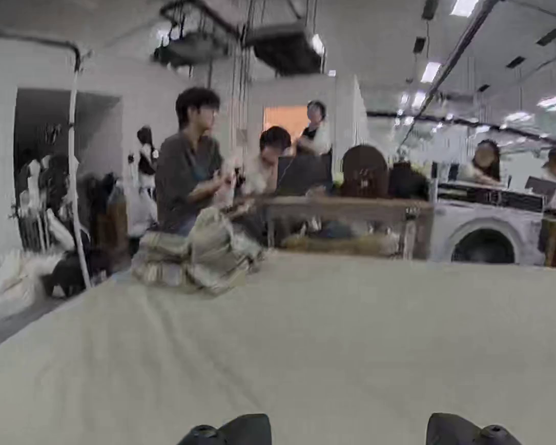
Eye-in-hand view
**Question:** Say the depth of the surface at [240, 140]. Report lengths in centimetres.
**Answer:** 626.2 centimetres.

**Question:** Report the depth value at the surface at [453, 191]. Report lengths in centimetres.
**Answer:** Its depth is about 117.5 centimetres.

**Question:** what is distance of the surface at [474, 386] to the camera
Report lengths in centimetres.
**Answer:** Depth: 27.5 centimetres.

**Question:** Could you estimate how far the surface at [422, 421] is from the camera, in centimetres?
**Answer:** I'd estimate 23.9 centimetres.

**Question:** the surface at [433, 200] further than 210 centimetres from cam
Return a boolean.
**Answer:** False

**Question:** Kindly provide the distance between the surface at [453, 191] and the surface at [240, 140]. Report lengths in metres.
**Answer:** Roughly 5.579 metres in a straight line.

